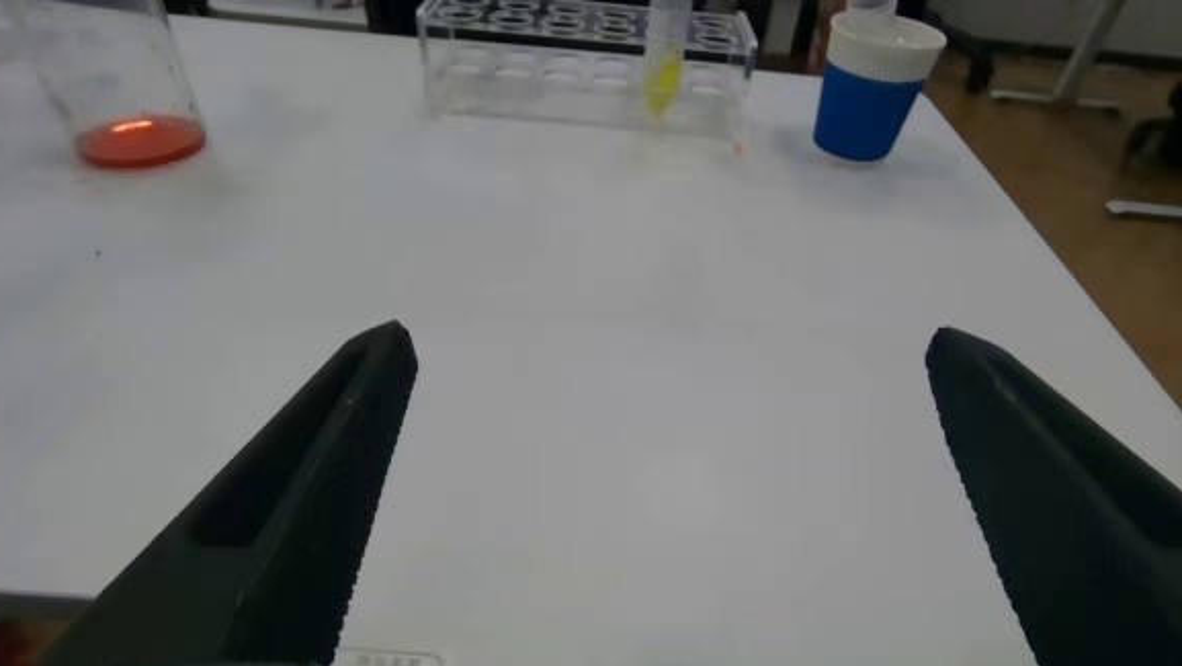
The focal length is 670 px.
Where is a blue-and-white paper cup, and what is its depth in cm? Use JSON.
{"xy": [879, 58], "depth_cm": 43.3}
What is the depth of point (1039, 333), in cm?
36.5
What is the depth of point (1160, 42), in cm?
323.0
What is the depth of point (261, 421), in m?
0.276
